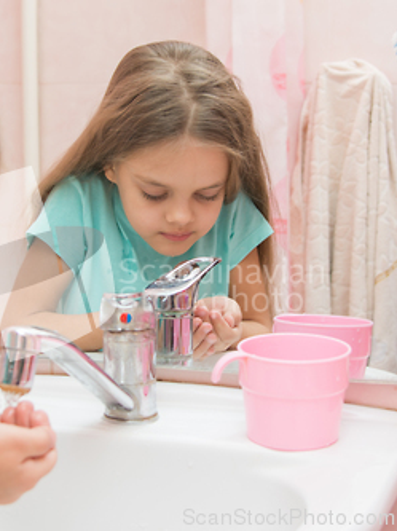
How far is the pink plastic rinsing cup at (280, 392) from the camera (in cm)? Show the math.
Edges: (211, 379), (348, 379)
Actual size ≈ 12.6 cm
Apparent size = 348 - 211 = 137 px
Focal length ≈ 610 px
Depth = focal length · actual size / apparent size = 610 · 12.6 / 137 = 56.1 cm
